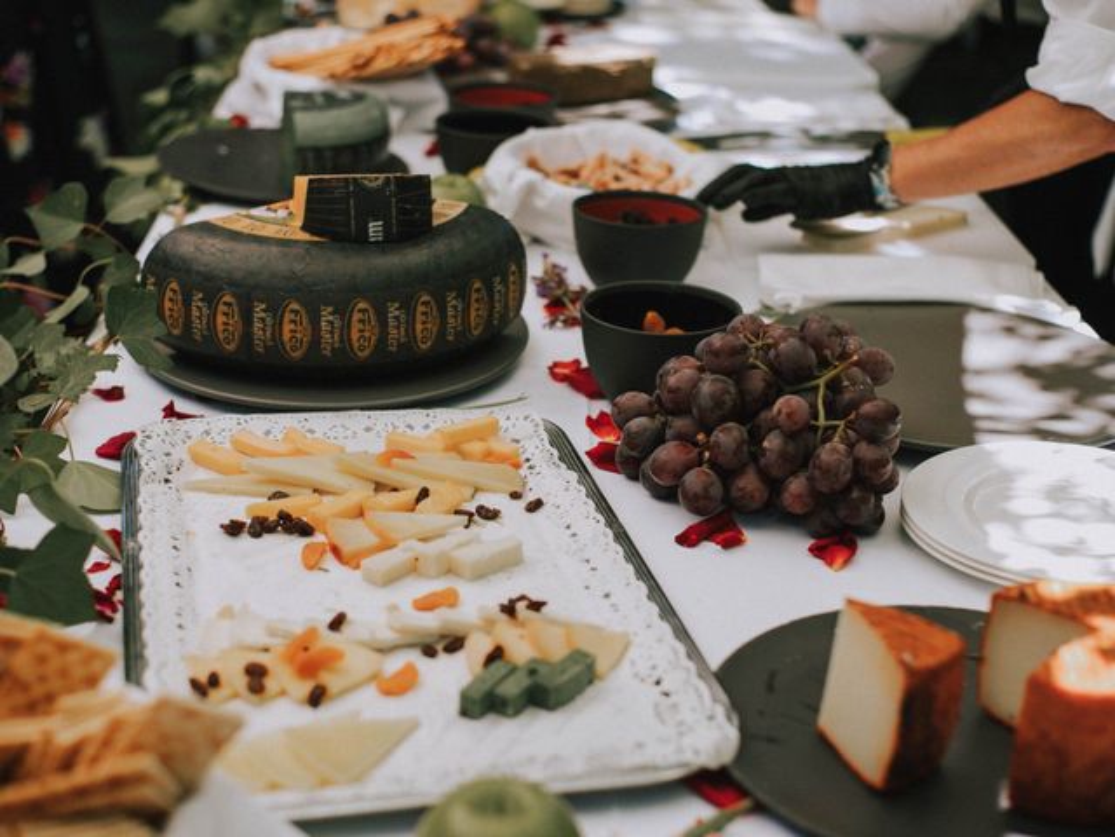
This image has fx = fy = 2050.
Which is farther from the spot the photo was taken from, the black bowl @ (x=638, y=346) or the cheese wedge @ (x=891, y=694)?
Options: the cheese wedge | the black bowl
the black bowl

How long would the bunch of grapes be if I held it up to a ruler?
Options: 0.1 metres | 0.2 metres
0.2 metres

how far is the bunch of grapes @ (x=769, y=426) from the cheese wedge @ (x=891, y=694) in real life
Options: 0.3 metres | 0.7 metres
0.3 metres

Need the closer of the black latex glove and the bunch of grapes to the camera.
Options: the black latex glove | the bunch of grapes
the bunch of grapes

